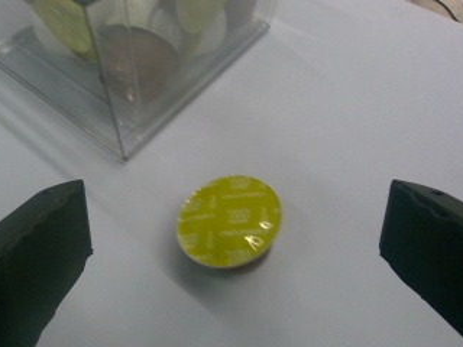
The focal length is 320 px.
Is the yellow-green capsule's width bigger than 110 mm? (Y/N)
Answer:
N
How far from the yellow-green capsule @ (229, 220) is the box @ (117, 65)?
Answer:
91 mm
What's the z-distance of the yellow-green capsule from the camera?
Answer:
155 mm
